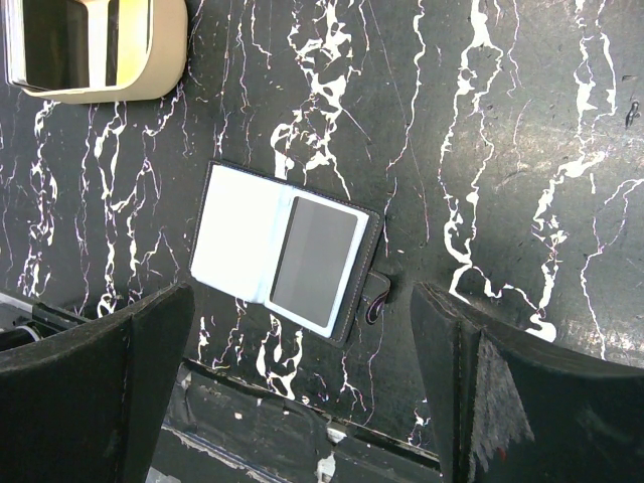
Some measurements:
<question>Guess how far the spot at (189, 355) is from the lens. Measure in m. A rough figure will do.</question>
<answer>0.36 metres.</answer>
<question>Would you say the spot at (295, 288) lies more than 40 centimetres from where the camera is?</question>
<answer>No.</answer>
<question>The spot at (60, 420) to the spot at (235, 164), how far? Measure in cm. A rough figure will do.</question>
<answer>27 centimetres.</answer>
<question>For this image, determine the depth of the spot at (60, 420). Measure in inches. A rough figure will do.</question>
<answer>3 inches.</answer>
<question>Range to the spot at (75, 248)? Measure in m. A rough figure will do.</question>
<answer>0.43 metres.</answer>
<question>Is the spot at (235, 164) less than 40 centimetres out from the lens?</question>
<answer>Yes.</answer>
